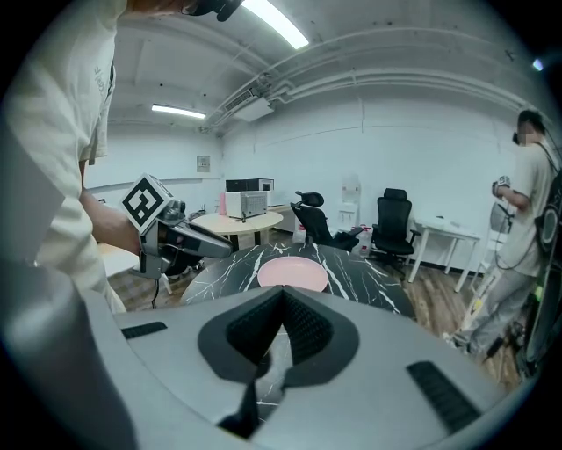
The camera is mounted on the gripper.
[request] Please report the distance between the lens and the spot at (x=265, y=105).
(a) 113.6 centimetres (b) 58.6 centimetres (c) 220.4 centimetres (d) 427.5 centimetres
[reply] c
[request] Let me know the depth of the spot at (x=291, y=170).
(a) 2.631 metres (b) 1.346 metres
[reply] a
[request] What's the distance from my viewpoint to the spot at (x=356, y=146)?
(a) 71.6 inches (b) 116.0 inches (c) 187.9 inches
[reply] a
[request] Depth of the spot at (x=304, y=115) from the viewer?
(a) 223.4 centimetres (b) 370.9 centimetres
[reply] a
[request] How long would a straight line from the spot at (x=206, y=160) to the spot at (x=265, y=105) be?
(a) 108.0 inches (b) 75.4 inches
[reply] a
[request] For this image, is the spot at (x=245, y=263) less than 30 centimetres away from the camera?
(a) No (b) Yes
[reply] a
